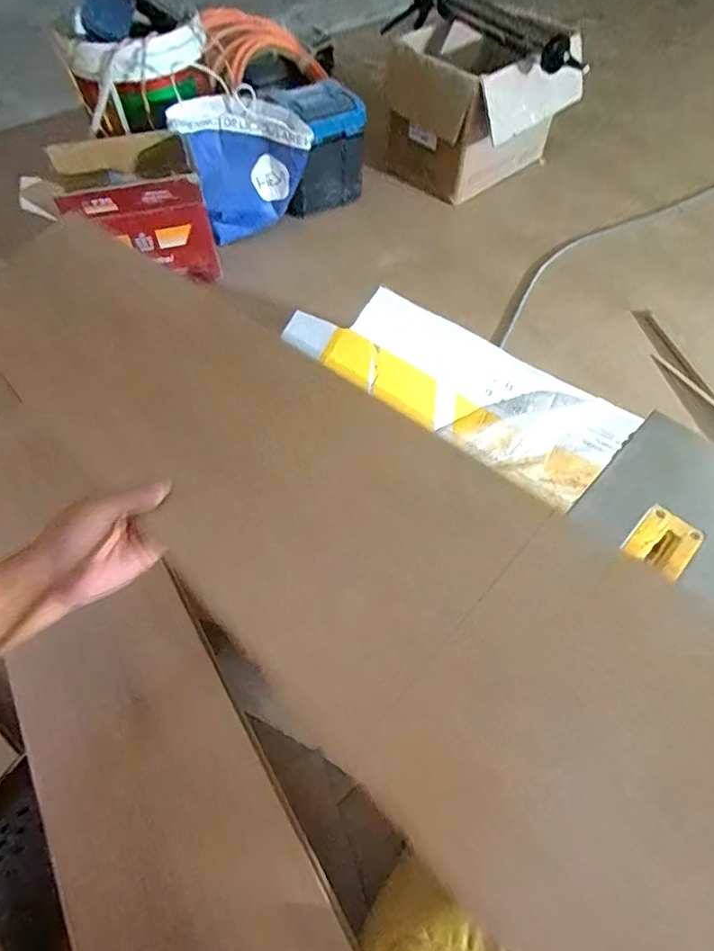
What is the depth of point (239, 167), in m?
1.04
